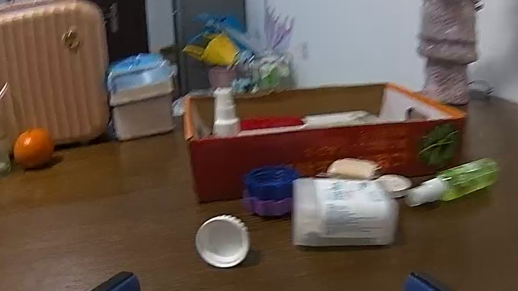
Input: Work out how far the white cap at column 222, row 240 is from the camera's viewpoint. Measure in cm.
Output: 33.0 centimeters.
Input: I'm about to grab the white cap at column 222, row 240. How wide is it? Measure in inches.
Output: I'd estimate 1.8 inches.
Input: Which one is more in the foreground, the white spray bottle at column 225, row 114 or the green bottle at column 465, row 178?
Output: Closer: the green bottle
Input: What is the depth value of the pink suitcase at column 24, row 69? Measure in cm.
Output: It's about 56.1 centimeters away.
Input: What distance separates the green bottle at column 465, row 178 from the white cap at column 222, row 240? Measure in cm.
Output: About 26.4 centimeters, straight-line.
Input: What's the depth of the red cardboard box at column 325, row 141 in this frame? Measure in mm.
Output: It's about 439 millimeters away.
